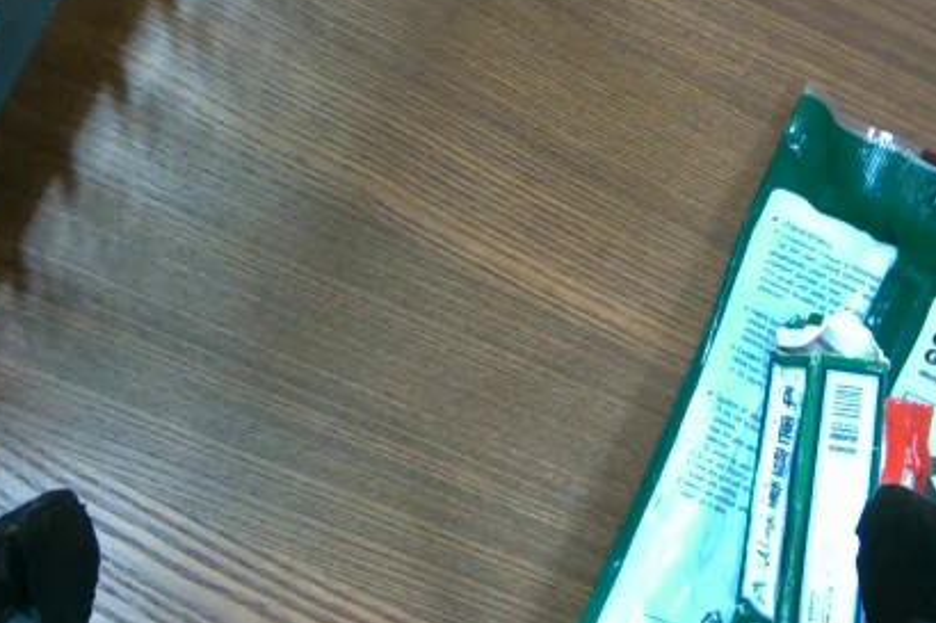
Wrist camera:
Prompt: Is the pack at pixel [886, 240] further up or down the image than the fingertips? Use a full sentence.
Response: The pack at pixel [886, 240] is further up in the image.

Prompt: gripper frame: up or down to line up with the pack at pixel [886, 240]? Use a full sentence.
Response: For pointing at the pack at pixel [886, 240], the required vertical shift in the gripper's own frame is down.

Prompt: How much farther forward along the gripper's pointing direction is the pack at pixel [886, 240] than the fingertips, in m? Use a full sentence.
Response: The approach depth from the fingertips to the pack at pixel [886, 240] is about 0.18 metres.

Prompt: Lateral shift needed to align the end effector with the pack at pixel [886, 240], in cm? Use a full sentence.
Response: To be in line with the pack at pixel [886, 240], the fingertips should slide 15 centimetres right.

